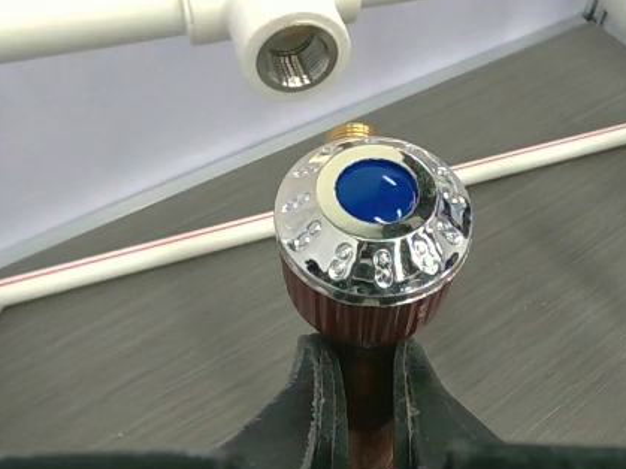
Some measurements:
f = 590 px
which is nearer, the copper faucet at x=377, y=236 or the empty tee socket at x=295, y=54 copper faucet
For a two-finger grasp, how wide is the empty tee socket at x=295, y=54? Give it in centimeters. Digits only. 2.8
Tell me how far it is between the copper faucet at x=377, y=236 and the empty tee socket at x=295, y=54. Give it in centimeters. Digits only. 12.2
